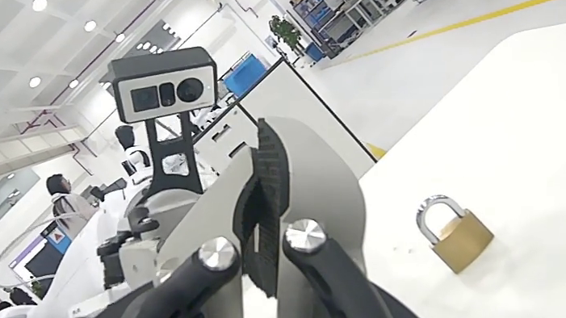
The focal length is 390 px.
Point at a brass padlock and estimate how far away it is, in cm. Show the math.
Position in the image: (464, 239)
Opposite edges: (432, 248), (469, 210)
Size in the image = √((469 − 432)² + (248 − 210)²) = 53 px
Actual size ≈ 4.3 cm
Distance from the camera = focal length × actual size ÷ size in the image = 390 × 4.3 ÷ 53 = 31.6 cm
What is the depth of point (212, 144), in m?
2.294
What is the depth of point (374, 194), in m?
0.538
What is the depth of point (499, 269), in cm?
28.4
